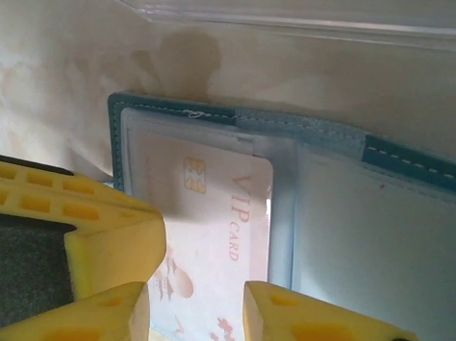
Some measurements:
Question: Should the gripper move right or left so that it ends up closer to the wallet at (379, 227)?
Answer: right

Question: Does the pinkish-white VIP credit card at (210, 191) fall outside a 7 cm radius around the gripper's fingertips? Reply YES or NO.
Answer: NO

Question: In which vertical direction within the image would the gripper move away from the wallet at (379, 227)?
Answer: down

